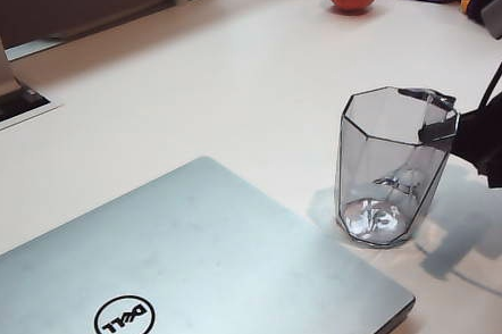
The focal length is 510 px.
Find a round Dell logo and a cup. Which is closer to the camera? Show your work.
Round Dell logo: pixel (124, 319), depth ≈ 34.0 cm
Cup: pixel (396, 130), depth ≈ 40.2 cm
Comparison: 34.0 < 40.2
Closer: round Dell logo
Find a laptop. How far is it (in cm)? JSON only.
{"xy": [190, 294], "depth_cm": 35.4}
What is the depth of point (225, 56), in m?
0.687
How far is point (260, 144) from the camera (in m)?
0.525
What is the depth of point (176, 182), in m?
0.450
